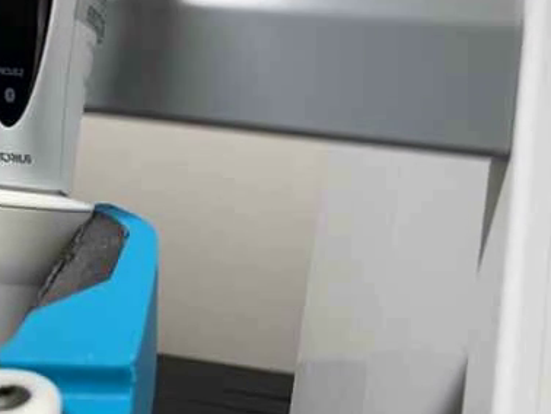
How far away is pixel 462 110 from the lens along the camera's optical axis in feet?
0.631

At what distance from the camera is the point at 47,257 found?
0.382 feet

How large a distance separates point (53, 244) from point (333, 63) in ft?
0.366

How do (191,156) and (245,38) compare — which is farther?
(191,156)

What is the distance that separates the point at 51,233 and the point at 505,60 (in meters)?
0.141

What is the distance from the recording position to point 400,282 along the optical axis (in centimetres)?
35.3

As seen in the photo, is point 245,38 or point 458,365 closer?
point 245,38

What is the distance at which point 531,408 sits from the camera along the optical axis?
18.0 cm

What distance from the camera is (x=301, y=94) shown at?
19.6 cm

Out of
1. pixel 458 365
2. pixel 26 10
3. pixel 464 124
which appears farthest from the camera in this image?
pixel 458 365

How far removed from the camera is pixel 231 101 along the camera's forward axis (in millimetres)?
198

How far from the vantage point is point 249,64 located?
19.8 cm

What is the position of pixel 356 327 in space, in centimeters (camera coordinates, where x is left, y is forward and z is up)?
(-4.9, 40.9, -7.4)

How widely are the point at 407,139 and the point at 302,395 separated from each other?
1.184 ft

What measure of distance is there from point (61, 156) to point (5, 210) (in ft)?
0.052

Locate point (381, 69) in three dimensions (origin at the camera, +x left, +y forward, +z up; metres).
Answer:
(-0.032, 0.195, 0.042)

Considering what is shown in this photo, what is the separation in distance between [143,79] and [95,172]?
0.741 metres

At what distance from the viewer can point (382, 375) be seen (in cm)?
36.6

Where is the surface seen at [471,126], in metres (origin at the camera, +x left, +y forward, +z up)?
(-0.057, 0.192, 0.024)

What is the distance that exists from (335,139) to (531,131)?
2.11 inches

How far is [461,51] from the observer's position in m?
0.193

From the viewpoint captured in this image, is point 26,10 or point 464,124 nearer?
point 26,10

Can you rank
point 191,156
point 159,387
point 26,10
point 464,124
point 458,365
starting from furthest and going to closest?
point 191,156 → point 159,387 → point 458,365 → point 464,124 → point 26,10
